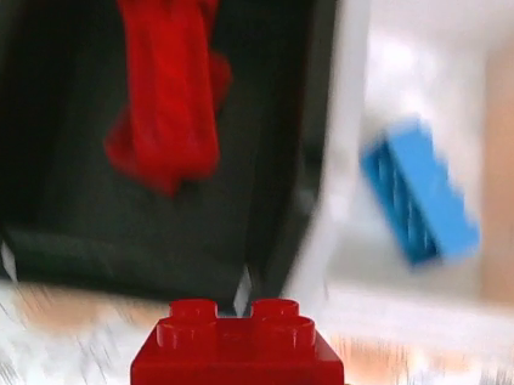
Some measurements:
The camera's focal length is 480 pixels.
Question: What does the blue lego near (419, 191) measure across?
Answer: 1.5 inches

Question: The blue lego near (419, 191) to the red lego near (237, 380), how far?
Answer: 6.6 inches

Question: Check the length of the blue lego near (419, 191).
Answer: 2.5 inches

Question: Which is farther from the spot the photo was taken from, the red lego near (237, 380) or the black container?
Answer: The black container

